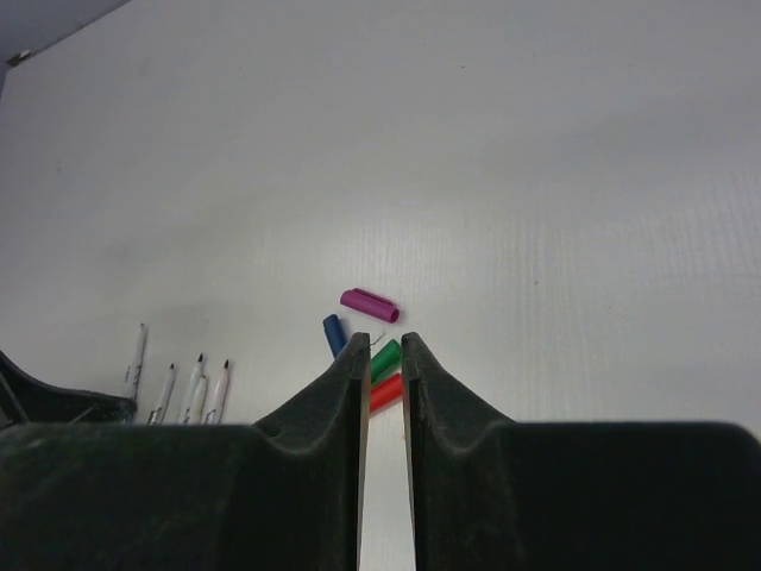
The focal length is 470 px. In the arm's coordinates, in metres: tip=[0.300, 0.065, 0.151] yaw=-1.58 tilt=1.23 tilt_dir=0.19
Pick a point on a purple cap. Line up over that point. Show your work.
Purple cap: pixel (360, 300)
Spot straight below the gripper: (506, 378)
Error right in the picture ≈ -0.092 m
Error up in the picture ≈ 0.055 m
Picture right, in the arm's axes = (cos(yaw), sin(yaw)) = (cos(-1.58), sin(-1.58)) = (-0.009, -1.000)
Picture up, in the arm's axes = (-sin(yaw), cos(yaw)) = (1.000, -0.009)
Move = error right × picture right + error up × picture up = -0.092 × (-0.009, -1.000) + 0.055 × (1.000, -0.009) = (0.056, 0.092) m
Target = tip + move = (0.300, 0.065) + (0.056, 0.092) = (0.356, 0.157) m
Distance to move = √(0.056² + 0.092²) = 0.108 m
Lined up to begin with (within 0.02 m)? 0.108 ≥ 0.02, so no
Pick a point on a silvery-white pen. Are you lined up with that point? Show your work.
Silvery-white pen: pixel (196, 374)
Spot straight below the gripper: (506, 378)
Error right in the picture ≈ -0.251 m
Error up in the picture ≈ 0.016 m
Picture right, in the arm's axes = (cos(yaw), sin(yaw)) = (cos(-1.58), sin(-1.58)) = (-0.009, -1.000)
Picture up, in the arm's axes = (-sin(yaw), cos(yaw)) = (1.000, -0.009)
Move = error right × picture right + error up × picture up = -0.251 × (-0.009, -1.000) + 0.016 × (1.000, -0.009) = (0.018, 0.251) m
Target = tip + move = (0.300, 0.065) + (0.018, 0.251) = (0.318, 0.316) m
Distance to move = √(0.018² + 0.251²) = 0.252 m
Lined up (within 0.02 m)? 0.252 ≥ 0.02, so no
